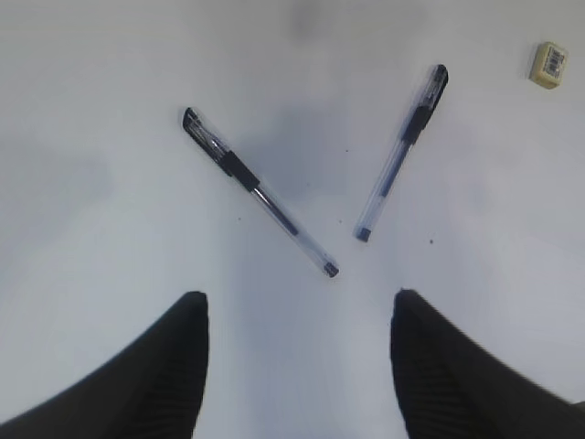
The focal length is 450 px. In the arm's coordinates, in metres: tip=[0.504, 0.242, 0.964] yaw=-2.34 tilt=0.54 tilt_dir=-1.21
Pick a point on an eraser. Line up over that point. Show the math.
Eraser: at (548, 63)
Where the gripper would land: (227, 282)
Error right in the image ≈ 0.248 m
Error up in the image ≈ 0.173 m
Image right, in the arm's axes = (cos(yaw), sin(yaw)) = (cos(-2.34), sin(-2.34)) = (-0.696, -0.718)
Image up, in the arm's axes = (-sin(yaw), cos(yaw)) = (0.718, -0.696)
Move = error right · image right + error up · image up = 0.248 · (-0.696, -0.718) + 0.173 · (0.718, -0.696) = (-0.048, -0.298) m
Target = tip + move = (0.504, 0.242) + (-0.048, -0.298) = (0.456, -0.056) m
Distance to move = √((-0.048)² + (-0.298)²) = 0.302 m
Lined up before the move (within 0.02 m)? 0.302 ≥ 0.02, so no
